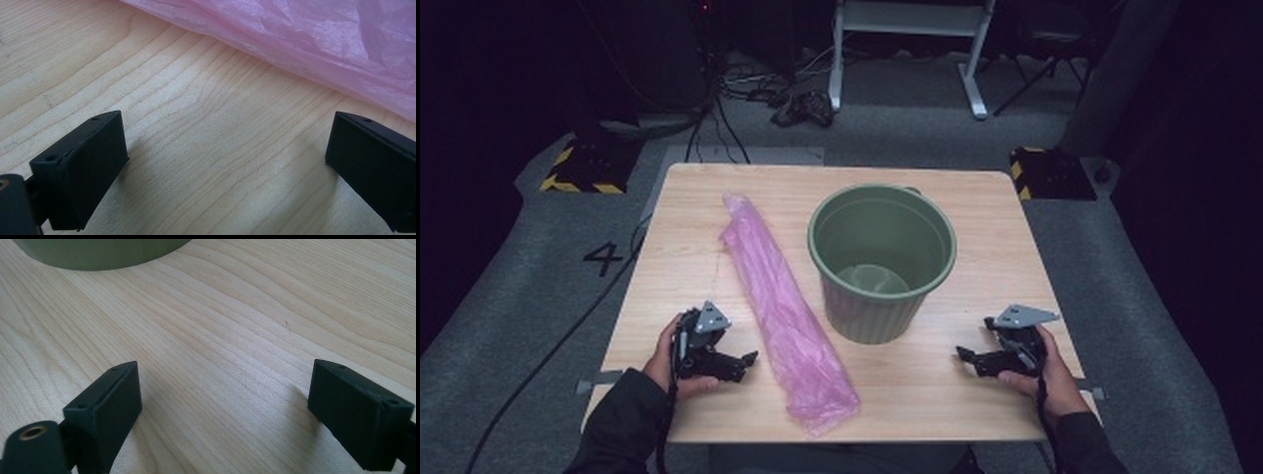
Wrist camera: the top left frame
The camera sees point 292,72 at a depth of 11.9 cm.
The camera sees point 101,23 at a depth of 13.4 cm.
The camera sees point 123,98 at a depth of 11.2 cm.
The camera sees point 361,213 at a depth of 8.8 cm.
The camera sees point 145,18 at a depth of 13.5 cm.
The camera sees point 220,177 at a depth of 9.5 cm.
